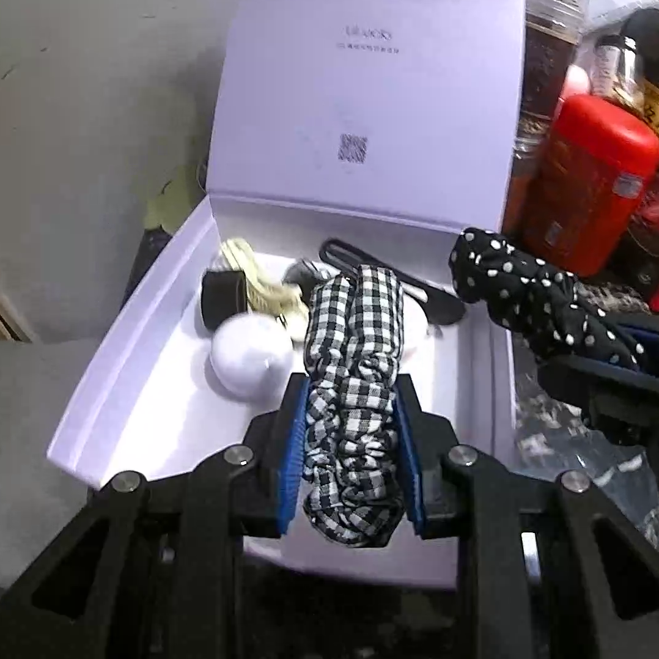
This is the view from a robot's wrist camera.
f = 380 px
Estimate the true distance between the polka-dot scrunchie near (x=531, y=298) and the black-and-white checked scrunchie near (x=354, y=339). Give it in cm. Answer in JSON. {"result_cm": 5.7}
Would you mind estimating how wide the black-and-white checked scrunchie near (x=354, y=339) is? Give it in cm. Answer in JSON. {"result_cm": 2.5}
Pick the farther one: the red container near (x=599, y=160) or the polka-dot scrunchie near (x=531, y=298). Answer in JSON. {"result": "red container"}
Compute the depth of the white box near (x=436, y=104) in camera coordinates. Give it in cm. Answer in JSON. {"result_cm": 23.8}
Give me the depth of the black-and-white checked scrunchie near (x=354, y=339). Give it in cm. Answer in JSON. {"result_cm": 12.0}
